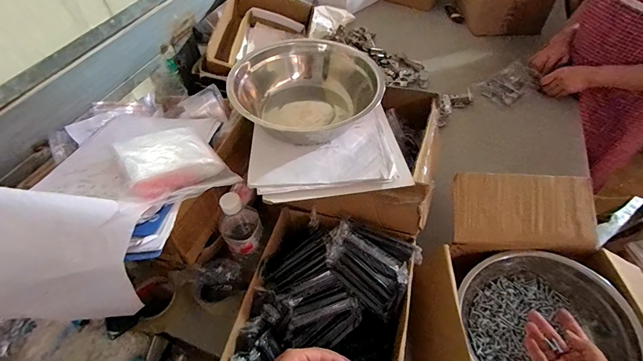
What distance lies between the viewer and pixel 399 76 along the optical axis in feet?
3.345

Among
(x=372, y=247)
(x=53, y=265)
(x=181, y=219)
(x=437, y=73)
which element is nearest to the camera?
(x=53, y=265)

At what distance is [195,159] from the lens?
48.9 centimetres

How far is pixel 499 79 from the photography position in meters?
1.020

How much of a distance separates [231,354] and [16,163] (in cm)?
45.8

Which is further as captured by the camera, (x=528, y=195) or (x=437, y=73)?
(x=437, y=73)

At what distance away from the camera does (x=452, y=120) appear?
3.072 feet

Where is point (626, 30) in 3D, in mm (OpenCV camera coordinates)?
(809, -397, 870)

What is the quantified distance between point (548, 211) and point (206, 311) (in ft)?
2.087

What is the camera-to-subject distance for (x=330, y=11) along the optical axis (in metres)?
1.192

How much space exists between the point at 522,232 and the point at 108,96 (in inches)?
31.38

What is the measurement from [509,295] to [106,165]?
2.335 ft

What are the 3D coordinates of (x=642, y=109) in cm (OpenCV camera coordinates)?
(89.9, -19.9, 91.8)

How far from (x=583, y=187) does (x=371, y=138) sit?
38.0cm

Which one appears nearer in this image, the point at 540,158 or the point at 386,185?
the point at 386,185

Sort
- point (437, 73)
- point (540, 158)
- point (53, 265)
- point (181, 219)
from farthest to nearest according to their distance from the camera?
point (437, 73), point (540, 158), point (181, 219), point (53, 265)

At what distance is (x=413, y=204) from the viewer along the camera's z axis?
1.748 ft

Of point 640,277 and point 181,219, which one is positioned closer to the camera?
point 181,219

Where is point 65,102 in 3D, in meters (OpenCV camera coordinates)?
(-0.441, -0.134, 0.564)

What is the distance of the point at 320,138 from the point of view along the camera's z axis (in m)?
0.523

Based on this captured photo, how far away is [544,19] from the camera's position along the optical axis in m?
1.127

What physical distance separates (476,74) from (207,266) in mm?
972

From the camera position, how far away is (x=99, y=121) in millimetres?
626
